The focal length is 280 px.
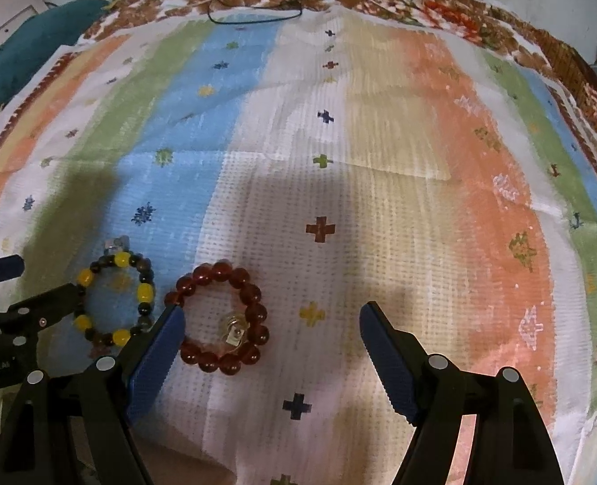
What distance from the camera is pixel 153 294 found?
0.555 ft

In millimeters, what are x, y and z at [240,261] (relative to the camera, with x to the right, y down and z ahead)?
(-39, 12, 180)

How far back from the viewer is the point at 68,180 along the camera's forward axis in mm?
214

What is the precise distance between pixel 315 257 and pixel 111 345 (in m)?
0.16

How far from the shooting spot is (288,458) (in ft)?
0.41

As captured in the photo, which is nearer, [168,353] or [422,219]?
[168,353]

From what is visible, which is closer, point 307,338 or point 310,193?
point 307,338

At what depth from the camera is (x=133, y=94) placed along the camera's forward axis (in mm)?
274

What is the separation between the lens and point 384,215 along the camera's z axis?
193 millimetres

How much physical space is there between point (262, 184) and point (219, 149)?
0.06 m

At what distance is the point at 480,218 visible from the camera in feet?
0.65

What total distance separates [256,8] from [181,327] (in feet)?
1.95

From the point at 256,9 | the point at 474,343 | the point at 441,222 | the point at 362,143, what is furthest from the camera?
the point at 256,9

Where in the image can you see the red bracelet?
(223, 317)

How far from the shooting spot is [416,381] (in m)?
0.07

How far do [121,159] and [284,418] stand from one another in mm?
265

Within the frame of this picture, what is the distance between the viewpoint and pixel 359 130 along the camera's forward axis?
9.12 inches

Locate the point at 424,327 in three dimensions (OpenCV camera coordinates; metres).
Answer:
(0.083, 0.055, 0.161)
